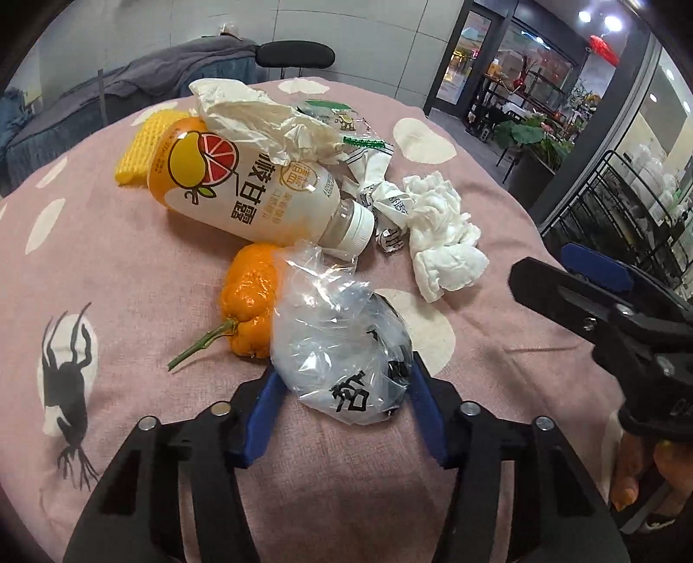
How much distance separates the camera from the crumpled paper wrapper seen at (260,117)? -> 0.097 meters.
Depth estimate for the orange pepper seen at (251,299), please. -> 0.114 meters.
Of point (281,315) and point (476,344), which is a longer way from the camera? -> Point (476,344).
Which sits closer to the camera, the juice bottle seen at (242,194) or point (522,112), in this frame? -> The juice bottle seen at (242,194).
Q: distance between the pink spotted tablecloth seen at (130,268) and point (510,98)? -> 4.453 meters.
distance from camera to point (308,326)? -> 0.105 meters.
